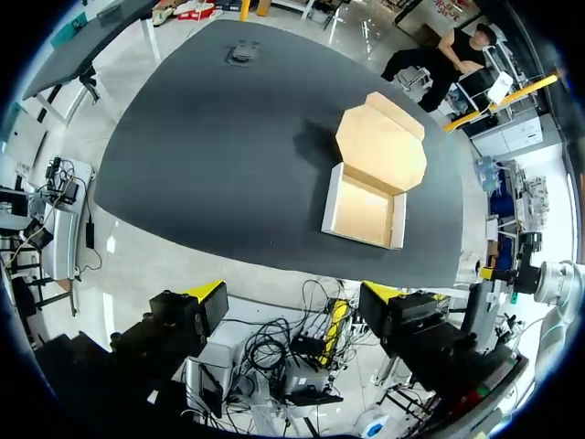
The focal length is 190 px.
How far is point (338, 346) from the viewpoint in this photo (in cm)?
115.6

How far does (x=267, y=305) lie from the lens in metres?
0.965

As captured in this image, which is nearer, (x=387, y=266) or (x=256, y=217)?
(x=256, y=217)

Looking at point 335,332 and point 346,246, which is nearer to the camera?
point 346,246

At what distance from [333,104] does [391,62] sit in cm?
156.7

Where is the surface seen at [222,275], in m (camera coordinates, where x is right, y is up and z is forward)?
(-0.404, -0.344, 1.001)

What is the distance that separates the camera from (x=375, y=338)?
1284 mm

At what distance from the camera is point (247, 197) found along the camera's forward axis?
1.129 ft

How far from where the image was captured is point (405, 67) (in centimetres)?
114.4

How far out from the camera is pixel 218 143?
0.336 meters

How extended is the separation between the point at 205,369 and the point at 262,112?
39.73 inches

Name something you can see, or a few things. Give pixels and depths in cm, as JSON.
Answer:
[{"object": "box", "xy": [375, 178], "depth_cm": 39.8}, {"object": "metal phone stand", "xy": [242, 52], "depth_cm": 35.2}]

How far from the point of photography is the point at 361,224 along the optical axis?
1.339ft

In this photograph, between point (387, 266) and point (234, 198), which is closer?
point (234, 198)

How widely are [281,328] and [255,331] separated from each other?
146 millimetres

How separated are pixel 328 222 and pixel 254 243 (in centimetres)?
14.2

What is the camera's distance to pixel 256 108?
0.367 m

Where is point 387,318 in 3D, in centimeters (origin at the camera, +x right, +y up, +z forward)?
(4.2, -4.7, 7.0)
